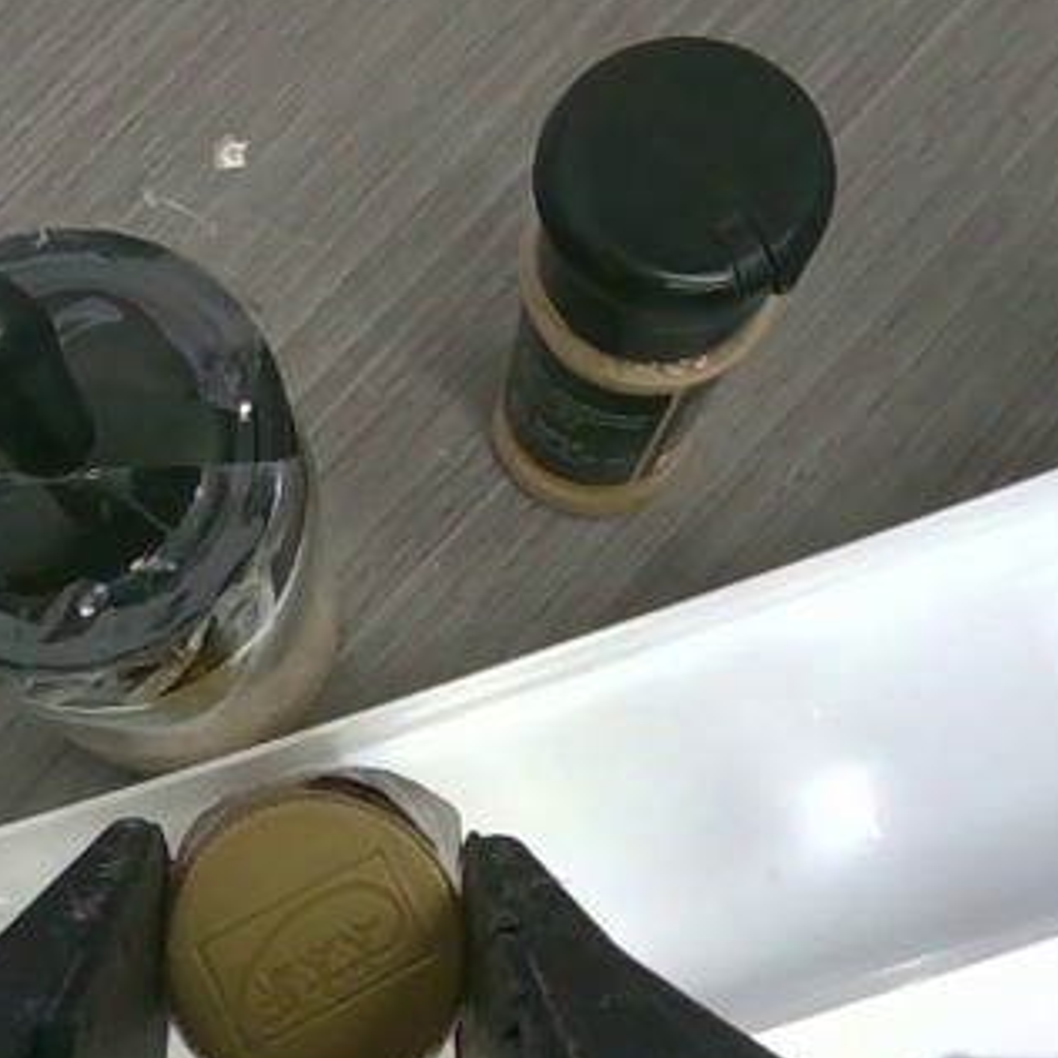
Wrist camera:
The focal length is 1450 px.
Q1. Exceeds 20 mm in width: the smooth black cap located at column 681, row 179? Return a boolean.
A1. true

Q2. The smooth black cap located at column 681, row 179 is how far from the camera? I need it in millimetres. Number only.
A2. 196

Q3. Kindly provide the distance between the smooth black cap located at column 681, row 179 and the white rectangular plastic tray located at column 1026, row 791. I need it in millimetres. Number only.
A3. 150

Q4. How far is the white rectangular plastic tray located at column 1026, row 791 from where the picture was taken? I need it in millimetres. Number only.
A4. 279

